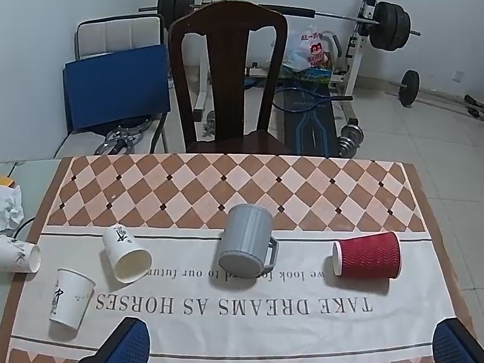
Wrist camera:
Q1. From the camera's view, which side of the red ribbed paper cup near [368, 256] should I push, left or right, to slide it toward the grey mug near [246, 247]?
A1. right

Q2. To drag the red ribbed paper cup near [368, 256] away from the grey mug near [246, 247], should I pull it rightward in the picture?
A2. yes

